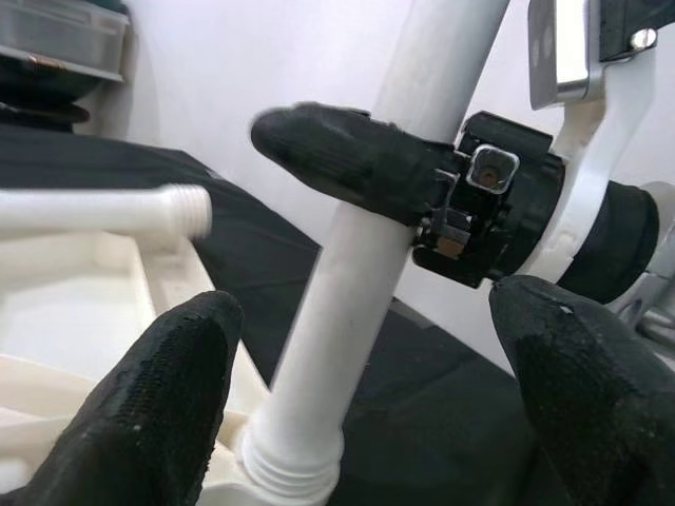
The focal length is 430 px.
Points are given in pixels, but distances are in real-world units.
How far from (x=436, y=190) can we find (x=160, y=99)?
918 mm

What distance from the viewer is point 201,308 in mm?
86

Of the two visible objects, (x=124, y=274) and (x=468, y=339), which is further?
(x=468, y=339)

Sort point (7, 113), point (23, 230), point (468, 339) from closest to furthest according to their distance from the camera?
point (23, 230) < point (468, 339) < point (7, 113)

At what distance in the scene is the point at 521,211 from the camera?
5.06 inches

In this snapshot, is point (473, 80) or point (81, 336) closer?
point (473, 80)

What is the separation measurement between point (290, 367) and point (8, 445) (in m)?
0.108

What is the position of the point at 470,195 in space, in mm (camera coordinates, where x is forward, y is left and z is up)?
(131, -39, 18)

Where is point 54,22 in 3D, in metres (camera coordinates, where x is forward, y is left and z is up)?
(0.873, 0.599, 0.478)

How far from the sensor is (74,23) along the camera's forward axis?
2.920ft

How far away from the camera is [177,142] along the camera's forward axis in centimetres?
85.9

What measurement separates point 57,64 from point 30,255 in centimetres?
79.9

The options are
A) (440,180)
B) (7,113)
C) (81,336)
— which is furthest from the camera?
(7,113)

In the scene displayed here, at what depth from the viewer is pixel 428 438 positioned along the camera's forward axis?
298 millimetres

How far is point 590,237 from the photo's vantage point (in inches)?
5.14

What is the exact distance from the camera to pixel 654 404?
5.7 cm

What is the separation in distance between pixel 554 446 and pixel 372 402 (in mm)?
256

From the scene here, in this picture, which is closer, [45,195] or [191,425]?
[191,425]

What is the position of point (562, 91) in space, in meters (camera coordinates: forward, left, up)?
(0.119, -0.062, 0.046)

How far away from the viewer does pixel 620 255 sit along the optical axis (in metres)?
0.131

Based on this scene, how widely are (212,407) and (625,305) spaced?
13.8 centimetres

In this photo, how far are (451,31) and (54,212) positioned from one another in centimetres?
33.0

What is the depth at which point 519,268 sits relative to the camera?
135 millimetres
